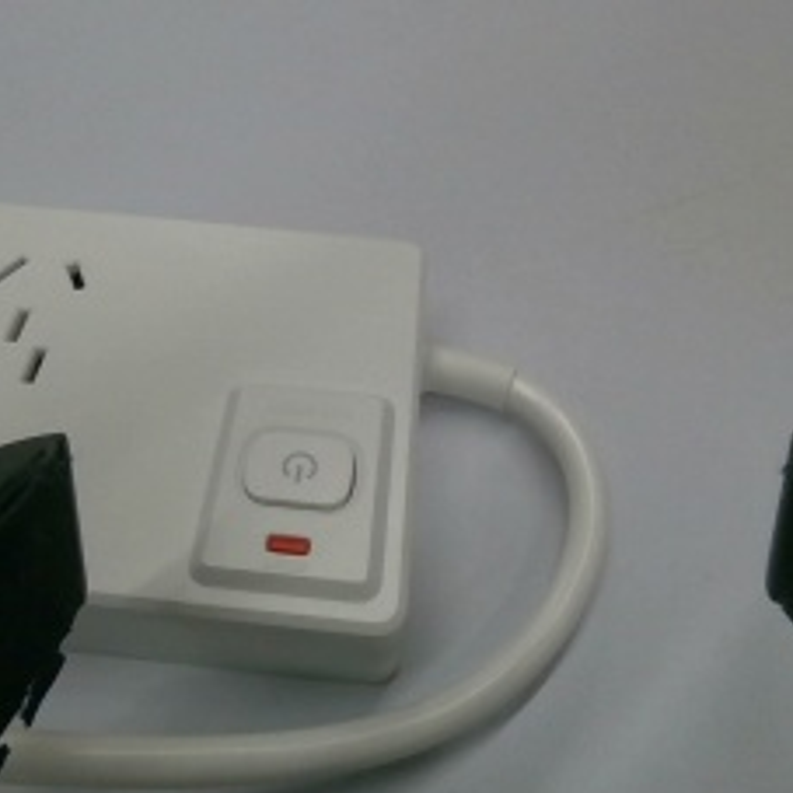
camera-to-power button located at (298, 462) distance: 12.6 cm.
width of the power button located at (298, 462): 1.8 cm.
